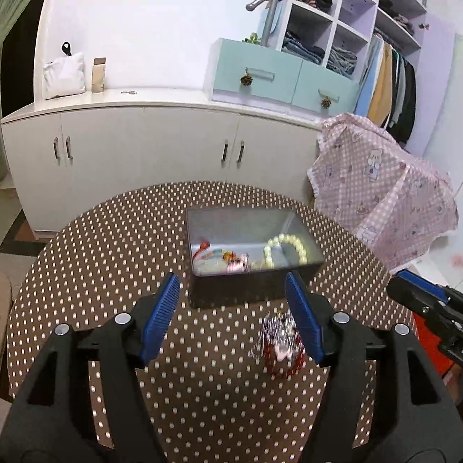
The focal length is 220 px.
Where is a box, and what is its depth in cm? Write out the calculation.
Position in the image: (239, 230)
Edge pixels: (253, 207), (257, 301)
Span in the image = √((257 − 253)² + (301 − 207)²) = 94 px
Real span ≈ 11.0 cm
Depth = focal length × real span ÷ span in the image = 220 × 11.0 ÷ 94 = 25.7 cm
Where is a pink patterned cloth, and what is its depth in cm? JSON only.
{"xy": [388, 196], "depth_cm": 61.3}
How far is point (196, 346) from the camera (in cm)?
18.6
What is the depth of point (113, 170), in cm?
82.4
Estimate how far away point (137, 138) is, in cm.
77.0
